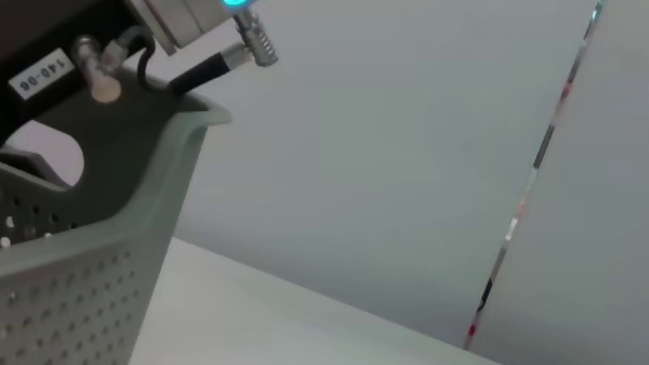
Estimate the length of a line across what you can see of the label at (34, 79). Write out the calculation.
Real span ≈ 2.1 cm
Edges: (15, 91), (68, 58)
Span in the image = √((68 - 15)² + (91 - 58)²) = 62 px
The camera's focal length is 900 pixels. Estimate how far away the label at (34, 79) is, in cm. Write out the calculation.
Distance from the camera = focal length · real span / span in the image = 900 · 2.1 / 62 = 30.5 cm
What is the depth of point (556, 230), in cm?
84.3
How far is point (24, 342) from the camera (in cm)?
26.9
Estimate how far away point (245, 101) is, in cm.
85.1
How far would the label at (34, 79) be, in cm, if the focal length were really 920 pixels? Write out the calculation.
Distance from the camera = focal length · real span / span in the image = 920 · 2.1 / 62 = 31.2 cm
